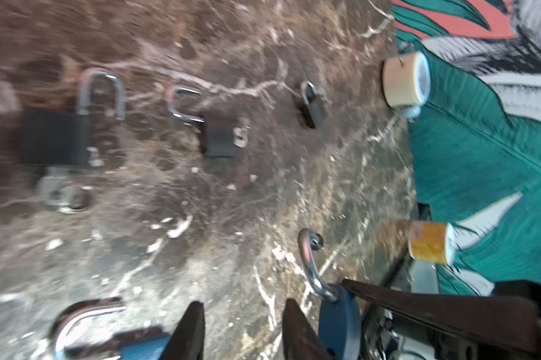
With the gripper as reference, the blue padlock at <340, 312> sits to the right.
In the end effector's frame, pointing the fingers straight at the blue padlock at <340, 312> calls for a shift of 53 millimeters right and 39 millimeters down.
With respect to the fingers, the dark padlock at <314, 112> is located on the right.
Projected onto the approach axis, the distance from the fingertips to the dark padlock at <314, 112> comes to 240 millimeters.
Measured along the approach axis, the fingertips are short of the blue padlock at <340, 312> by 28 millimeters.
